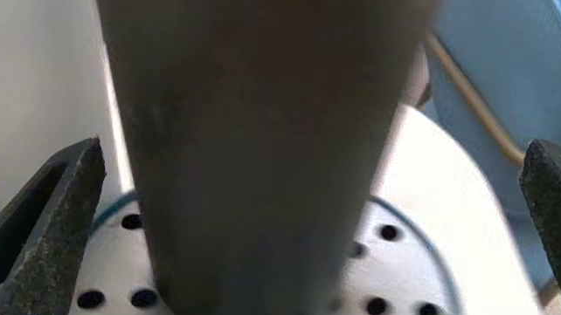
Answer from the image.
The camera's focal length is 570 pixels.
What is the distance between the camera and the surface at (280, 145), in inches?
4.6
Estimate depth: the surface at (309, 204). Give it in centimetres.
13.3
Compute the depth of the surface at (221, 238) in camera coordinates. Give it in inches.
5.5
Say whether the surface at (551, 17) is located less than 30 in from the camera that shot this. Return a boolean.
true
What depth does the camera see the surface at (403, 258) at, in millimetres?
202
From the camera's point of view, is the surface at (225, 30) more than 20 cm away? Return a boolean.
false
